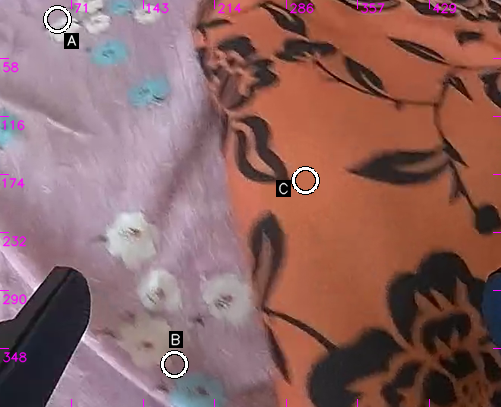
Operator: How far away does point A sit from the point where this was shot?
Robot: roughly 11.5 in
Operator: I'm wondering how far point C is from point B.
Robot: roughly 3.2 in
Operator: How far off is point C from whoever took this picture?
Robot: roughly 5.8 in
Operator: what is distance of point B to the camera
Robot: roughly 6.3 in
